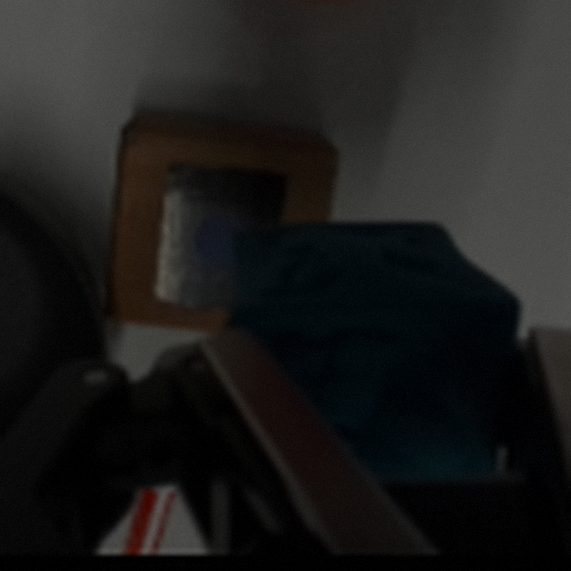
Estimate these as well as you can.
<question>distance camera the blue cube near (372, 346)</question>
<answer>~128 mm</answer>
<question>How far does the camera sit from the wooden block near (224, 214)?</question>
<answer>~260 mm</answer>
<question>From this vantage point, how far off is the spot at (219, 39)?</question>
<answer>~270 mm</answer>
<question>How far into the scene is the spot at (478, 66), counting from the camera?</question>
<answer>~287 mm</answer>
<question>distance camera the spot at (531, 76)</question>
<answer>~291 mm</answer>
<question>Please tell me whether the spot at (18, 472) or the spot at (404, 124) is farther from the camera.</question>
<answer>The spot at (404, 124)</answer>
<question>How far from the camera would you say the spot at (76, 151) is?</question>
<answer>~280 mm</answer>
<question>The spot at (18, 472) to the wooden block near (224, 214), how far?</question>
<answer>~182 mm</answer>
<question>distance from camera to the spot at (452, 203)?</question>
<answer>~308 mm</answer>
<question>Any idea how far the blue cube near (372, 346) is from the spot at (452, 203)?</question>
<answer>~197 mm</answer>
